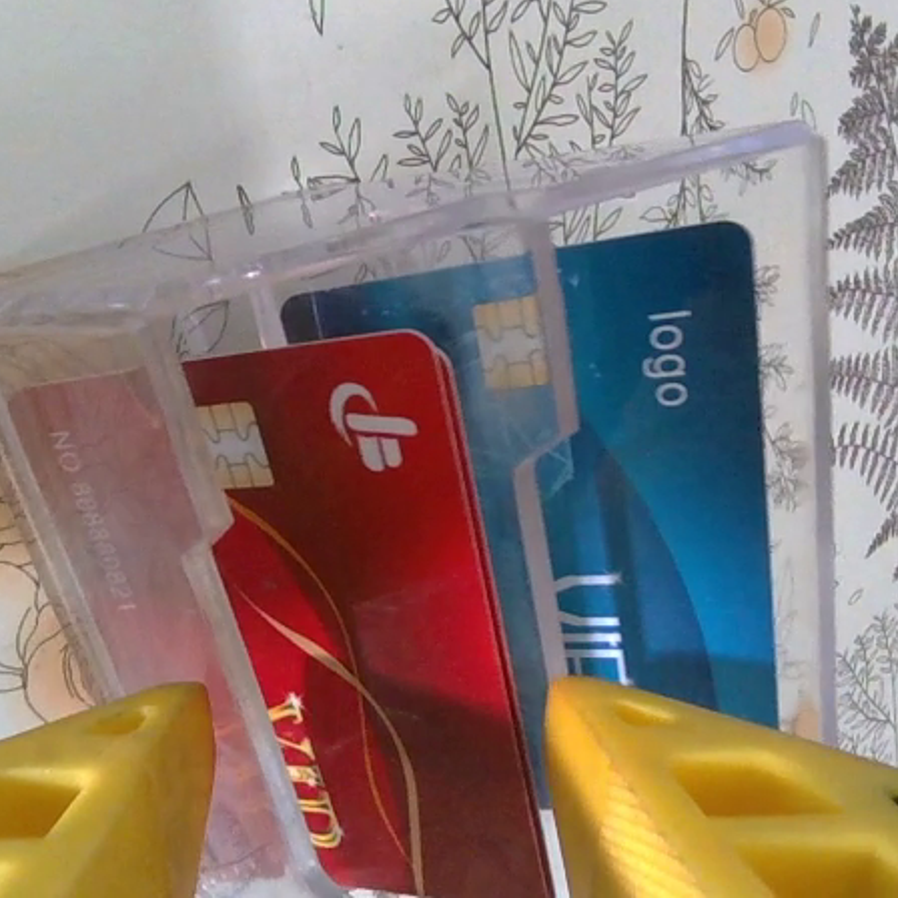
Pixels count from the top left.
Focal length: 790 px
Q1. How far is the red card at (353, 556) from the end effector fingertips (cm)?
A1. 2.1

